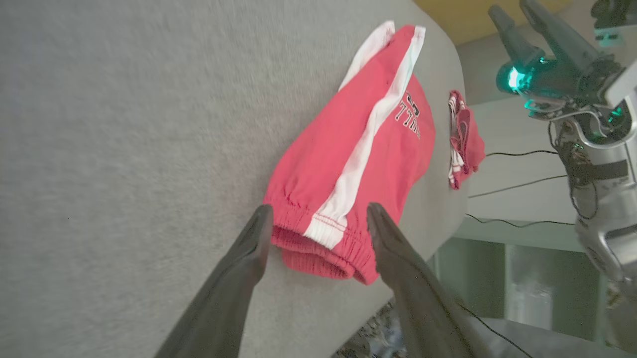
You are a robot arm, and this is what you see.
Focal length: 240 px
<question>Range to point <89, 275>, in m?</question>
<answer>0.114 metres</answer>
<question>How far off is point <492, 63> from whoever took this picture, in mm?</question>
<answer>780 millimetres</answer>
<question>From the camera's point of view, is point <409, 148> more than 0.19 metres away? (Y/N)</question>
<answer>Y</answer>
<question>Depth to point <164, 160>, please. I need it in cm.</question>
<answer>13.5 centimetres</answer>
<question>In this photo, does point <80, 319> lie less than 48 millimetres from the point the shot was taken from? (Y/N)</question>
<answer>N</answer>
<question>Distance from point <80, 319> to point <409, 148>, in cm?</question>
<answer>28.7 centimetres</answer>
